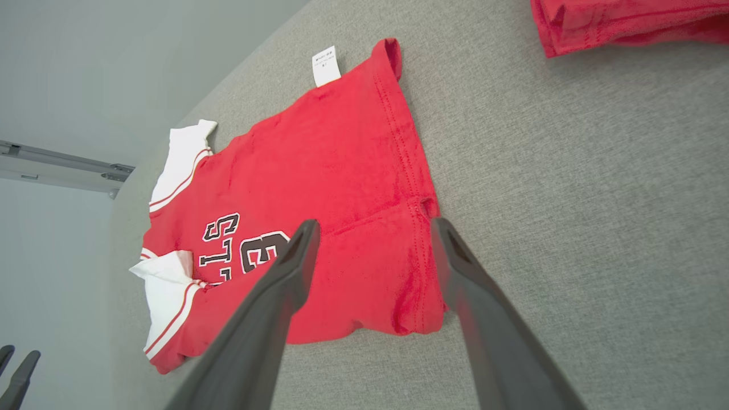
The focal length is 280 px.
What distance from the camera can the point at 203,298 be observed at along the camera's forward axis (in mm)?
308

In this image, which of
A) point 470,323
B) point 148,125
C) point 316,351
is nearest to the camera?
point 470,323

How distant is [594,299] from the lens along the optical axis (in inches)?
6.17

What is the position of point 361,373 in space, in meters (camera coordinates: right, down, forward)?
(-0.001, 0.133, 0.219)

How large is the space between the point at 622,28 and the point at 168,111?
1.05m

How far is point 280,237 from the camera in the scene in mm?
266

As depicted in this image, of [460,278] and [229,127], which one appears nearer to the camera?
[460,278]

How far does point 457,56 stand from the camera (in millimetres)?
212

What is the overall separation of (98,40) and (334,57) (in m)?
0.72

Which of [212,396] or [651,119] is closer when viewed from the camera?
[212,396]

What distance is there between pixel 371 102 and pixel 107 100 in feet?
3.05

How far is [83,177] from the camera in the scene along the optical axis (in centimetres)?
89.6

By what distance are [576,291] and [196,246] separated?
1.203ft

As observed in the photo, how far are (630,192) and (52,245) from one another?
1190 mm

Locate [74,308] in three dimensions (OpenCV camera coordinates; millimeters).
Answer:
(-801, 289, 740)

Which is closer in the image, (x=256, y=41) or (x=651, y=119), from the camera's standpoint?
(x=651, y=119)

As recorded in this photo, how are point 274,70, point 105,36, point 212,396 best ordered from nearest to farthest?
point 212,396 → point 274,70 → point 105,36

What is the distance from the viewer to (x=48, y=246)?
740 mm

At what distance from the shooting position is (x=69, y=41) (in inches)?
23.34

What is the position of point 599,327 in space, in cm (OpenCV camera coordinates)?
(13.4, 7.0, 15.5)

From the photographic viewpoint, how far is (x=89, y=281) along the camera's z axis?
788 mm

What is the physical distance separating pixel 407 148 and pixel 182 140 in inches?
13.55

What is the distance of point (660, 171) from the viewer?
0.15 meters
